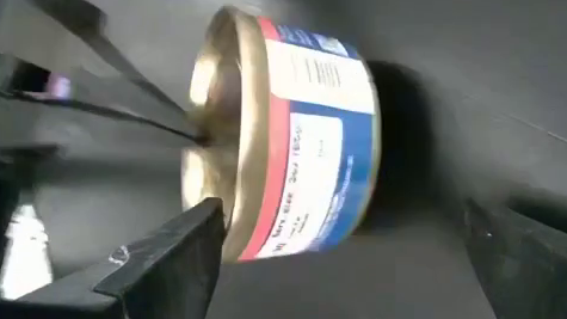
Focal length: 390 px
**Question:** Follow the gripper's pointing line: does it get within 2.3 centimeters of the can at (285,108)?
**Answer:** Nope

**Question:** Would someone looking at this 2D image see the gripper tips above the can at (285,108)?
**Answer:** Nope

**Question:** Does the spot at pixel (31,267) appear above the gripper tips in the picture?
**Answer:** Nope

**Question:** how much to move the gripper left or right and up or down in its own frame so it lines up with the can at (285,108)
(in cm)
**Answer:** Left: 2.0 centimeters, up: 2.8 centimeters

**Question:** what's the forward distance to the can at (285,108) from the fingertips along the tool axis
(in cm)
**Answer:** 1.4 centimeters

